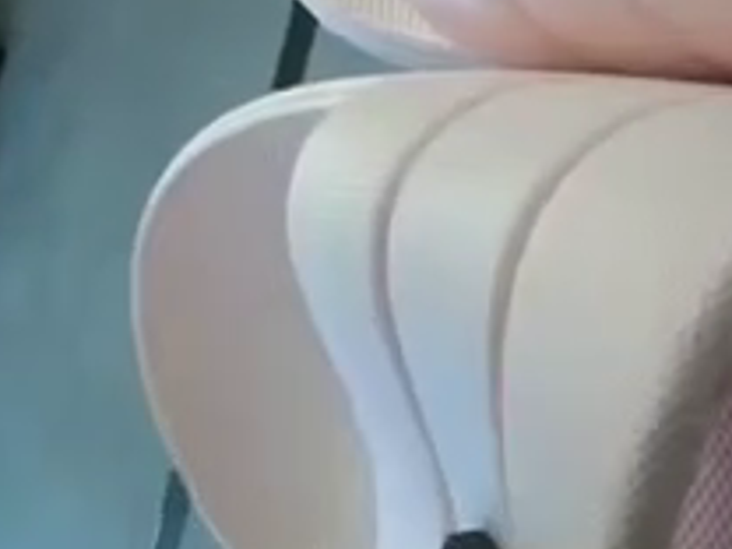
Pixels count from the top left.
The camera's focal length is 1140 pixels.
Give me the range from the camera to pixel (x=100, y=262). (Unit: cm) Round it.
225 cm
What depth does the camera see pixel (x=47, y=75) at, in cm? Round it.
244 cm
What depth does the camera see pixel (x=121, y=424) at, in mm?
2164 mm
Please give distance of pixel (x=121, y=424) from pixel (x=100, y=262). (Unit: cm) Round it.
32 cm
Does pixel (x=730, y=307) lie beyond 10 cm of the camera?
no
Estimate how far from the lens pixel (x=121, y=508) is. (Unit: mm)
2151 mm
